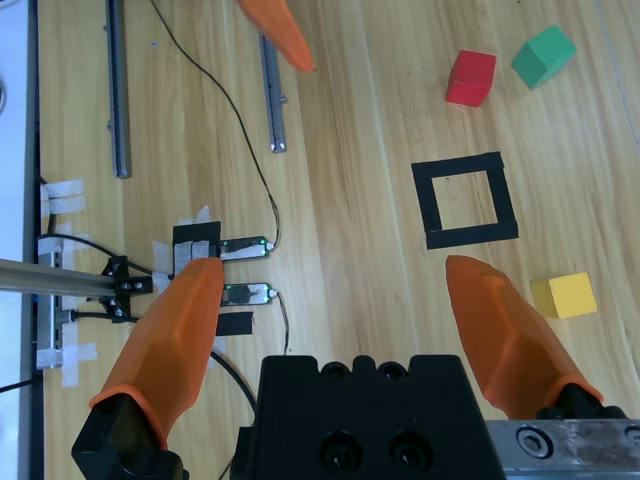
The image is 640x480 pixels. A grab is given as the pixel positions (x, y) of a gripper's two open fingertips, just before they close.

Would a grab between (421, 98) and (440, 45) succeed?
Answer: No

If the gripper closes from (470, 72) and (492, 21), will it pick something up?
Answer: No

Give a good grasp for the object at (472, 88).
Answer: [[439, 79], [493, 89]]

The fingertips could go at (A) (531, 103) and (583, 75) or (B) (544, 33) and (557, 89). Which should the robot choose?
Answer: B

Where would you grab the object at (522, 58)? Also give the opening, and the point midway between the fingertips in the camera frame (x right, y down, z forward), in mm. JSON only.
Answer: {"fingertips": [[516, 36], [555, 97]], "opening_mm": 88, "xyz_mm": [252, -212, 452]}

